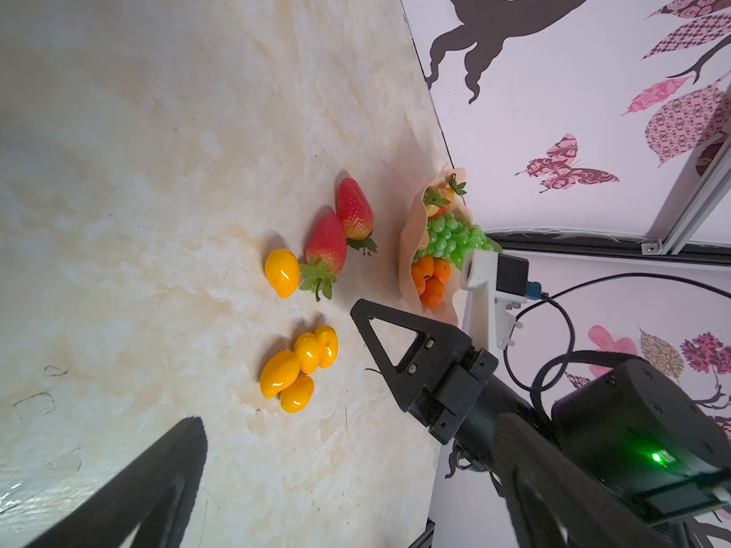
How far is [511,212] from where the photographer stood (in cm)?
87.4

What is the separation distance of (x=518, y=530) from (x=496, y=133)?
66.7 cm

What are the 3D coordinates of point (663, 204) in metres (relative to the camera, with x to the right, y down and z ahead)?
(0.655, -0.145, 0.720)

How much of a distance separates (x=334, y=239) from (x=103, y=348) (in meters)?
0.181

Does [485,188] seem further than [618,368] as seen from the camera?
Yes

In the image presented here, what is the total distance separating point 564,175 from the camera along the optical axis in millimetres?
702

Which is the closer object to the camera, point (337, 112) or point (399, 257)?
point (337, 112)

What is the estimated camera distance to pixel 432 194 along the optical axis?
399mm

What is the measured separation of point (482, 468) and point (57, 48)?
33.5 centimetres

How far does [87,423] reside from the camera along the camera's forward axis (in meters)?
0.149

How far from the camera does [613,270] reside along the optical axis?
0.853 meters

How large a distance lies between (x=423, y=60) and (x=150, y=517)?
591mm

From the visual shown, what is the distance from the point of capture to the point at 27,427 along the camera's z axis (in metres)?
0.130

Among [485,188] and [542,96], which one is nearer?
[542,96]

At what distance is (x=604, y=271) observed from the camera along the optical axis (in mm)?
860

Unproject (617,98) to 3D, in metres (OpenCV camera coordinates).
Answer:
(0.406, -0.267, 0.517)

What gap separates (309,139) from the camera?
267 mm

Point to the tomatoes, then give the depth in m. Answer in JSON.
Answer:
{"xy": [279, 375], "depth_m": 0.243}
